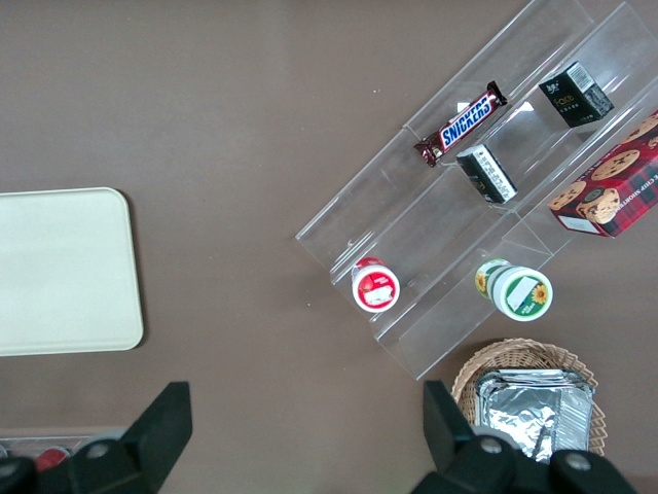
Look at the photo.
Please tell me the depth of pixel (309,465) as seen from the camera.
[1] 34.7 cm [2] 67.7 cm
[2]
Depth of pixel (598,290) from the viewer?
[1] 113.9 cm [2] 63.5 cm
[2]
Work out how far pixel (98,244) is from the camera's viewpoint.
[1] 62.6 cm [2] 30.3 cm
[1]
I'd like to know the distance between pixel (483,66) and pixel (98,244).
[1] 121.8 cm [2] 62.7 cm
[2]
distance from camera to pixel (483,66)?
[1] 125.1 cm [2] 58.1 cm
[2]
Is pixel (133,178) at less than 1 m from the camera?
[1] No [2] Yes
[2]
